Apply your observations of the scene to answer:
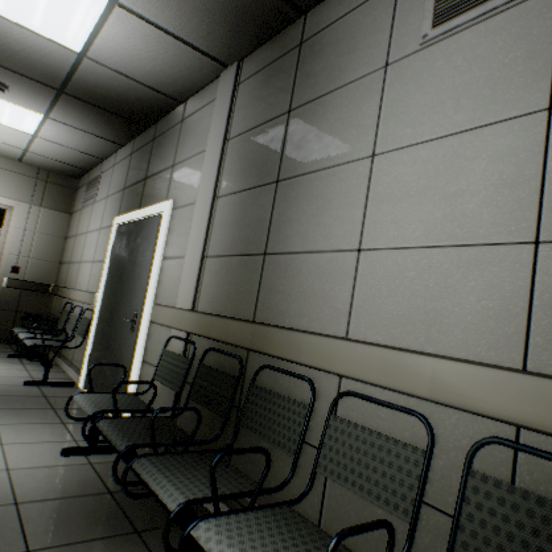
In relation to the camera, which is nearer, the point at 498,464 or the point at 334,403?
the point at 498,464

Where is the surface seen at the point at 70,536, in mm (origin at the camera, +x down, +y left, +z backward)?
(1292, 1011, -2139)

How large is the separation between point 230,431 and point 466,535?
161 centimetres

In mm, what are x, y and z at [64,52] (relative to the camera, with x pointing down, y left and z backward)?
(-2030, 1911, -3931)

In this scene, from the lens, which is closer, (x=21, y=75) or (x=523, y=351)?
(x=523, y=351)

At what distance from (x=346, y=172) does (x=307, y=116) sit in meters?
0.62

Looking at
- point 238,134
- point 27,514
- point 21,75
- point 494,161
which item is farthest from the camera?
point 21,75

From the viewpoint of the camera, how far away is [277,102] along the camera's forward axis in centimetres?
296

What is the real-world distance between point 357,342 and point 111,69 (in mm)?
3702

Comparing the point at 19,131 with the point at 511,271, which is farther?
the point at 19,131

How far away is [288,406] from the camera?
7.03 ft

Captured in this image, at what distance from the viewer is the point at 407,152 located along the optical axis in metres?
1.94

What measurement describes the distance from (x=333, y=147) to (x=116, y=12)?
215 centimetres

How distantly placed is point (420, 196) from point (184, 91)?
322 centimetres

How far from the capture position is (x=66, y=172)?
809 cm

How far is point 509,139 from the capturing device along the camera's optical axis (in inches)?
61.0

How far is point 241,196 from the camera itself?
3.12 meters

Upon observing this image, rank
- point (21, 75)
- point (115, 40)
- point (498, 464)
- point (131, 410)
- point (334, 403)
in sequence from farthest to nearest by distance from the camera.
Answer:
point (21, 75) > point (115, 40) > point (131, 410) > point (334, 403) > point (498, 464)

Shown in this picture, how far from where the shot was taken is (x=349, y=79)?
2.38 meters

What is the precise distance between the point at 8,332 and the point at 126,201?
4.28 metres

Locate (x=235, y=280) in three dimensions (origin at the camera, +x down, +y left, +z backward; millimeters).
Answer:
(32, 272, -2947)

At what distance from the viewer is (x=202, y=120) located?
4.00 m

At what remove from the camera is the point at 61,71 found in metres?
4.30
